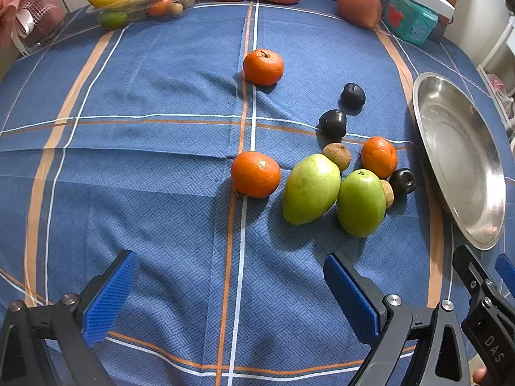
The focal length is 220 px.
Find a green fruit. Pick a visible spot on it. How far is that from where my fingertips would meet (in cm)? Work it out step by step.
Where the fingertips would meet: pixel (228, 243), depth ≈ 13.1 cm
Green fruit: pixel (313, 185), depth ≈ 14.1 cm
Ahead = object depth - fingertip depth = 14.1 - 13.1 = 1.0 cm
Right of the fingertips ≈ 5.6 cm
Down from the fingertips ≈ -3.5 cm
Total distance = sqrt(ahead^2 + right^2 + down^2) = sqrt(1.0^2 + 5.6^2 + (-3.5)^2) = 6.7 cm
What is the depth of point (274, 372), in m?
0.128
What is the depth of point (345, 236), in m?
0.160
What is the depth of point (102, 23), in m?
0.252
